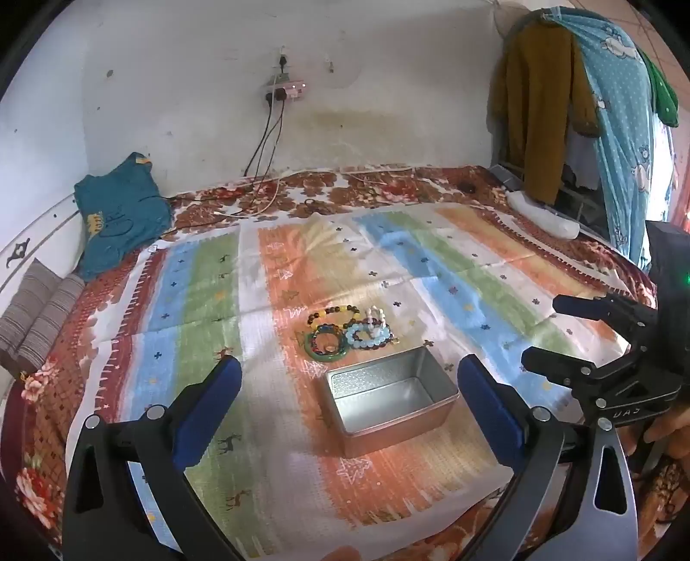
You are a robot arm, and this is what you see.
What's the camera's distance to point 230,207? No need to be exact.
Point 230,207 sits about 885 mm away.
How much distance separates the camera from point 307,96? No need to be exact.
Estimated at 888 mm.
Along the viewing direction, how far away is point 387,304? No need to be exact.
504 mm, roughly.
